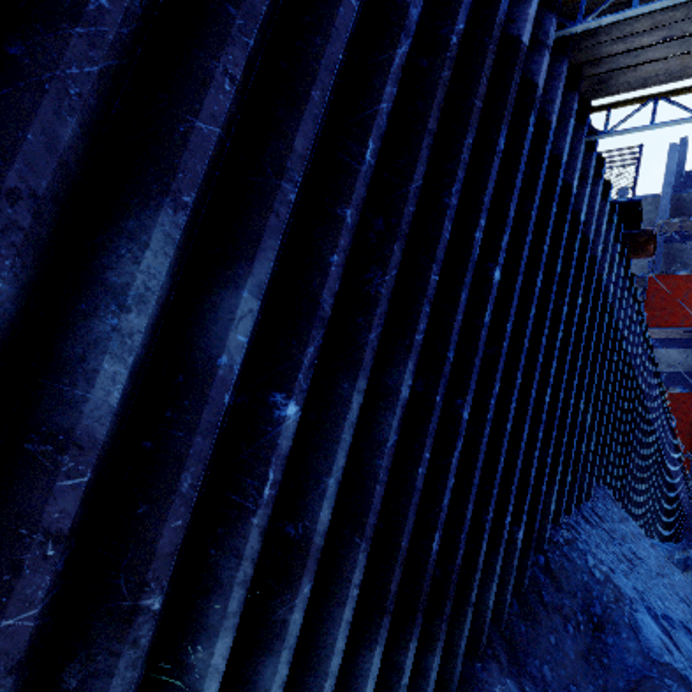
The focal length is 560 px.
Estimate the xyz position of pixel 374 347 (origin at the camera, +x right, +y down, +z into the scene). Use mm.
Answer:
(181, 31, 3520)

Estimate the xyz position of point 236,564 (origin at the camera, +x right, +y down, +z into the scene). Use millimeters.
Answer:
(-525, 1063, 2633)

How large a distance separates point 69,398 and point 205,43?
159 cm

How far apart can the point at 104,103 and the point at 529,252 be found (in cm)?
465

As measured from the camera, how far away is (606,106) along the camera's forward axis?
7.06 metres

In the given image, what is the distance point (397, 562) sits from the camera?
12.4ft

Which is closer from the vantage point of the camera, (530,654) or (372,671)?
(372,671)

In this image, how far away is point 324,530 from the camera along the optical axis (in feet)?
10.3

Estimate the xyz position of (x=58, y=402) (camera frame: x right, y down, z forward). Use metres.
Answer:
(-1.02, 0.21, 2.05)

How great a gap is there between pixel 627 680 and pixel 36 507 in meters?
6.02

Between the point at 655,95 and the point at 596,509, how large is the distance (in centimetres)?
555

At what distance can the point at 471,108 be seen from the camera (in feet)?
14.9

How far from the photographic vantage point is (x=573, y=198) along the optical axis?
6.79m

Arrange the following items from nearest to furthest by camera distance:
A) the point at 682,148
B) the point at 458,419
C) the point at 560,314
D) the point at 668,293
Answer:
the point at 458,419
the point at 560,314
the point at 668,293
the point at 682,148

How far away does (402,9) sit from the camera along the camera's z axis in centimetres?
377

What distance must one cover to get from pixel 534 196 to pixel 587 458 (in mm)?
4299

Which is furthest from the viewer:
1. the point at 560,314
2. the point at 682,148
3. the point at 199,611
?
the point at 682,148

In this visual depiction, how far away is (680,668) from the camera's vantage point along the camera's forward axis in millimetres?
5558

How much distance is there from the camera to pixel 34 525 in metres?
1.92

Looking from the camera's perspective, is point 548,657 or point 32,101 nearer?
point 32,101

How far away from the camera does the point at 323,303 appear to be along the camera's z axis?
123 inches

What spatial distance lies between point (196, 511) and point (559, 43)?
6219 mm

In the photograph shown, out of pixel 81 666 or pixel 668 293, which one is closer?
pixel 81 666
